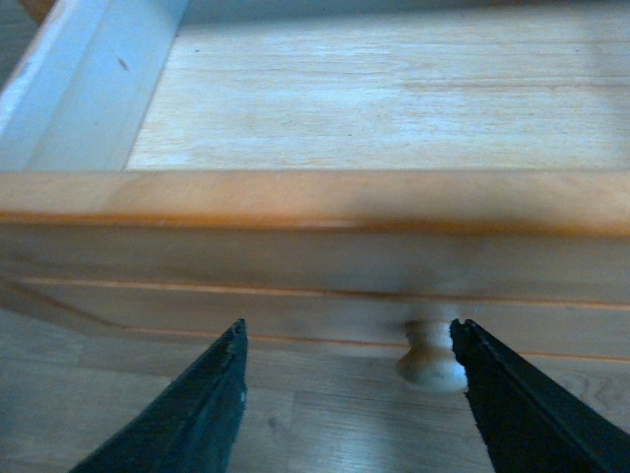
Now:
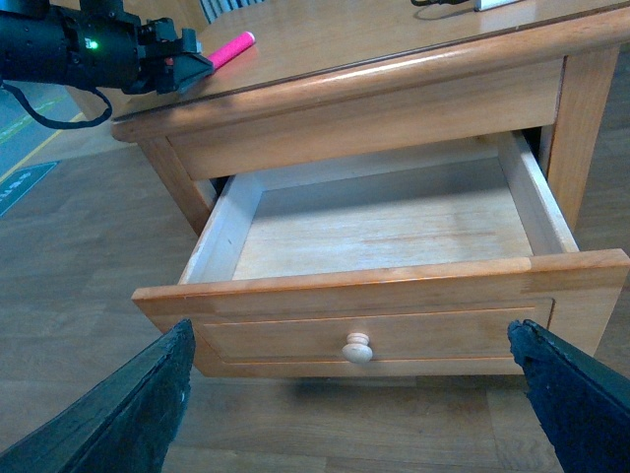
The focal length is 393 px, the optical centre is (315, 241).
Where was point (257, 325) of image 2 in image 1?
[173, 290]
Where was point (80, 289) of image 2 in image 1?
out of view
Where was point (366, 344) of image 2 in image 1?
hidden
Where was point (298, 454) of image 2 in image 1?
[254, 385]
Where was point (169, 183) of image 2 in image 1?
out of view
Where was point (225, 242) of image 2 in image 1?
[112, 65]
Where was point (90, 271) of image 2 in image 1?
out of view
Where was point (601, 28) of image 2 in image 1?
out of view
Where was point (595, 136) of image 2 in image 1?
out of view
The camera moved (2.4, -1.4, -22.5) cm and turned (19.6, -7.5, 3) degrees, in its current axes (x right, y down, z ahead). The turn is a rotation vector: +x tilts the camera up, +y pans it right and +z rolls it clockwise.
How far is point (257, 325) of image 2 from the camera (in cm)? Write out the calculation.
Match in image 1: (173, 290)
Lens distortion: small
Without the rotation = (173, 290) rotated by (-19.6, 7.5, -3) degrees = (224, 441)
Shift in y = 441 − 325 = 116 px
Pixels from centre = 441 − 241 = 200 px
Depth = (focal length × move down − pixels from centre × move ahead) ÷ shift = (393 × (-1.4) − 200 × (-22.5)) ÷ 116 = (-550.2 − (-4500)) ÷ 116 = 3949.8 ÷ 116 = 34.1 cm
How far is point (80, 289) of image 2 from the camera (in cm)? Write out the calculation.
Match in image 1: out of view, so can't triangulate
Estimated depth ≈ 108.6 cm
